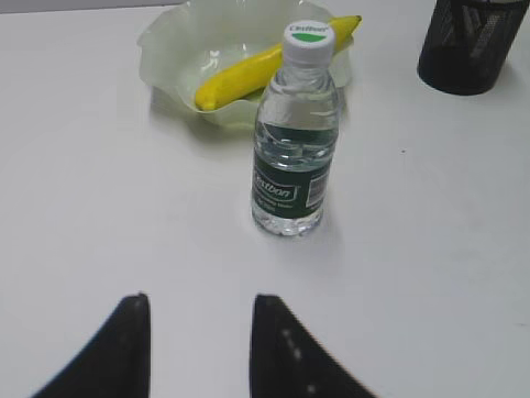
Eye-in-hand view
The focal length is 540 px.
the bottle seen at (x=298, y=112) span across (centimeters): 5.5
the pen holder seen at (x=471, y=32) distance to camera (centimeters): 50.6
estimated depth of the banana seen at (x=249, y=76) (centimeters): 53.7
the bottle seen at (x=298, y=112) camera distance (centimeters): 35.0
